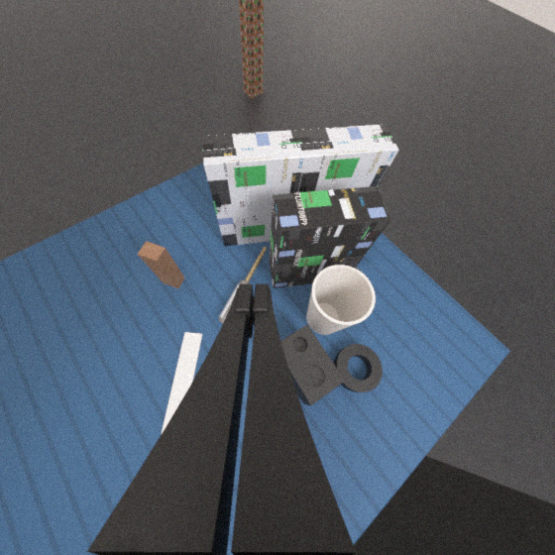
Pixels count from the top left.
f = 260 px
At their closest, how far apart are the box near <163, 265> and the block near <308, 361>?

17 cm

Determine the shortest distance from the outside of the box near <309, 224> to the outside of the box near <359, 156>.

4 cm

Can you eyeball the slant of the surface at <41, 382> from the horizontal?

0°

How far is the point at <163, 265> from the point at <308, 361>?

21 cm

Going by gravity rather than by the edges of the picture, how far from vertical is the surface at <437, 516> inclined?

0°

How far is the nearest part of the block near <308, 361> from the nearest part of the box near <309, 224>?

7 cm

